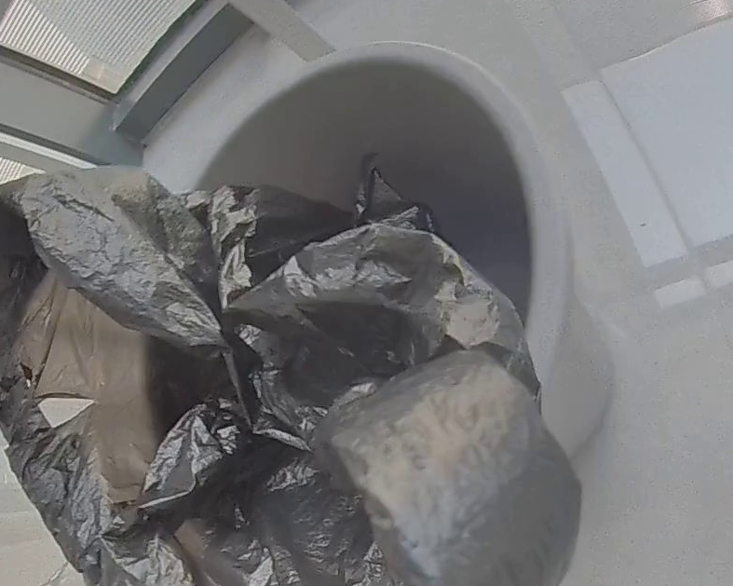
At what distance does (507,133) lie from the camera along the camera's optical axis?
0.157 metres

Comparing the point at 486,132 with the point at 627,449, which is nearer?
the point at 486,132

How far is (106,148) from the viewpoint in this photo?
2.671 feet

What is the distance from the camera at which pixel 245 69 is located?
2.418 ft

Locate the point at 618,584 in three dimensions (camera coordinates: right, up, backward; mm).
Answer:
(186, -207, -276)

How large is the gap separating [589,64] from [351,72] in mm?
301

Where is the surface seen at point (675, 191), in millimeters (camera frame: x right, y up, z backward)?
(228, 91, -330)

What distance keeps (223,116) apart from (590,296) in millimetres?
617

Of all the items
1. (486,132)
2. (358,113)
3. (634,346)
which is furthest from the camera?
(634,346)

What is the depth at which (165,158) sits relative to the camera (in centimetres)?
82.2

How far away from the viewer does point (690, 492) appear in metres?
0.268

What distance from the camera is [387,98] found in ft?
0.714

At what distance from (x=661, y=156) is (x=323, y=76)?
0.275 metres

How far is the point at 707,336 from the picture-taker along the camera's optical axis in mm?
291

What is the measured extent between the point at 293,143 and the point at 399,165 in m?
0.057

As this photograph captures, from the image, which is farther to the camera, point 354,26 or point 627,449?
point 354,26

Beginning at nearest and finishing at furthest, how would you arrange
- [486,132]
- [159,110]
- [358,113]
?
1. [486,132]
2. [358,113]
3. [159,110]

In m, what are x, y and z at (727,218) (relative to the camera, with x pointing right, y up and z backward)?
(0.257, 0.072, -0.301)

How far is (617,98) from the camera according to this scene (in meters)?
0.379

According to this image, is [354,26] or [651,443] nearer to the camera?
[651,443]

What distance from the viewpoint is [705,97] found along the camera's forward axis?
1.094 feet

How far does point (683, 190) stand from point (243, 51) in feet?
2.204

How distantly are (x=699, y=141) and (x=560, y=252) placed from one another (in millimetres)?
299
